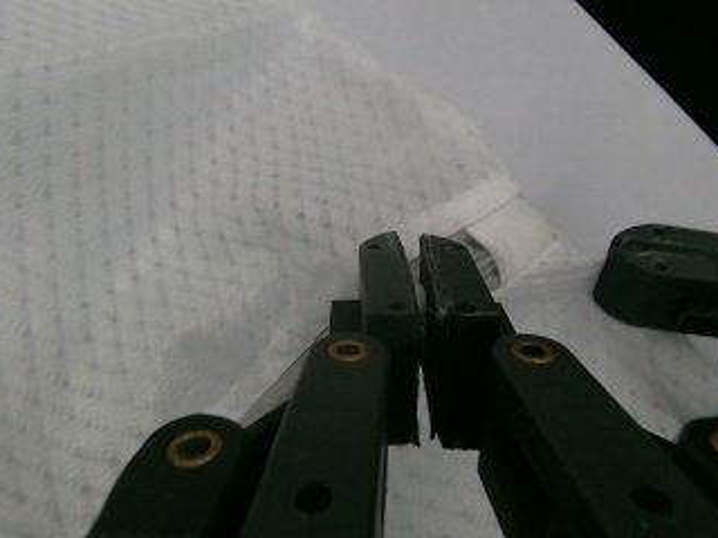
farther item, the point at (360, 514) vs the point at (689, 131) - the point at (689, 131)
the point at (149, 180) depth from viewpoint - 13.7cm
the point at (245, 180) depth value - 15.5cm
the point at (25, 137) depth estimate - 13.3cm
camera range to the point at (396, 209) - 16.5cm
